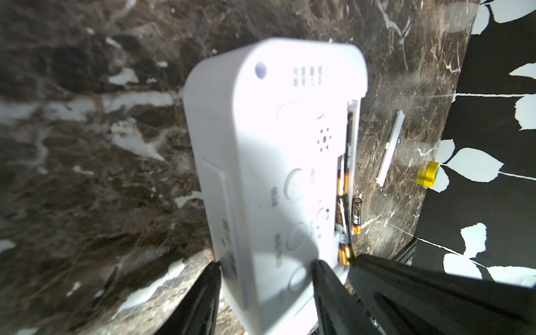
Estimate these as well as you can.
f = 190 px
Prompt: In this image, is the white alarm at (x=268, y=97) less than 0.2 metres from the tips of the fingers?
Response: yes

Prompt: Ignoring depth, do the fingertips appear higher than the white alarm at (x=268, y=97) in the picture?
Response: no

